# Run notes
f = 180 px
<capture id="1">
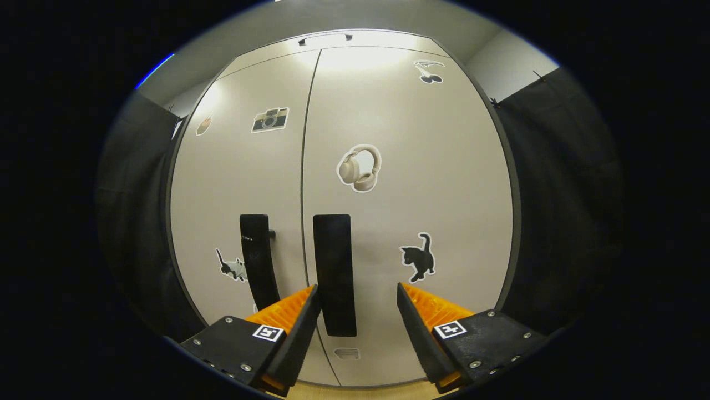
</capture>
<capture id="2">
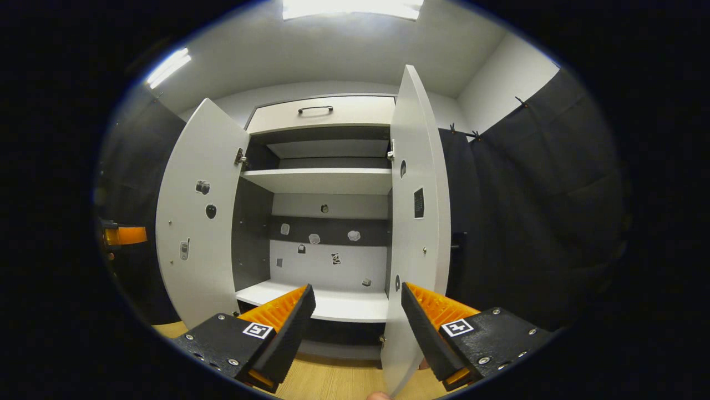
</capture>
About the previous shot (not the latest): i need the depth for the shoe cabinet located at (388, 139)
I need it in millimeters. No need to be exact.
191

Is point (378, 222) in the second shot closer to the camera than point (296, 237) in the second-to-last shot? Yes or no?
no

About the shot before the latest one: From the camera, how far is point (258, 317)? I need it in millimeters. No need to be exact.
83

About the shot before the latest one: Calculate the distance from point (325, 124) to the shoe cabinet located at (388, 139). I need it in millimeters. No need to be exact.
79

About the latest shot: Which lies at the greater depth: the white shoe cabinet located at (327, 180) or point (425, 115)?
white shoe cabinet located at (327, 180)

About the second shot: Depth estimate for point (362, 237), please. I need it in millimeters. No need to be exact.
628

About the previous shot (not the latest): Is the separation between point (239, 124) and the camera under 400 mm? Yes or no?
yes

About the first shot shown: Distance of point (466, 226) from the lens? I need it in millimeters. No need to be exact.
181

